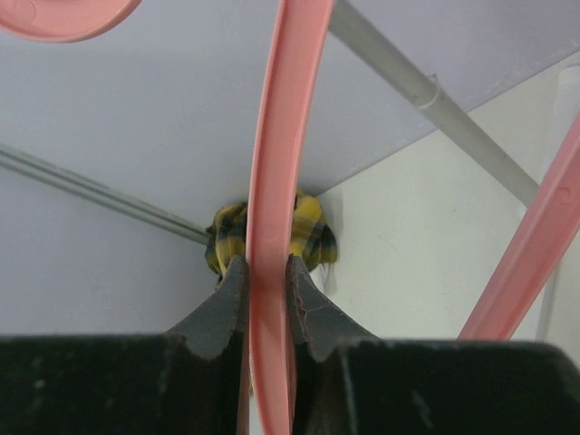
<question>i need the depth for point (x=57, y=265)
[mm] Leave out the unit.</question>
<answer>731</answer>
<question>So how far is point (x=192, y=108) from point (x=464, y=351), in mm? Leave out the unit.</question>
<answer>651</answer>
<question>What is the distance between the camera and point (x=97, y=322), in mm? Leave out the unit.</question>
<answer>745</answer>
<question>How far does point (x=85, y=390) lie from the point of view of this shot, in mm? Leave out the unit.</question>
<answer>31</answer>
<question>Point (x=464, y=351) closer than point (x=551, y=286)? Answer yes or no.</question>
<answer>Yes.</answer>
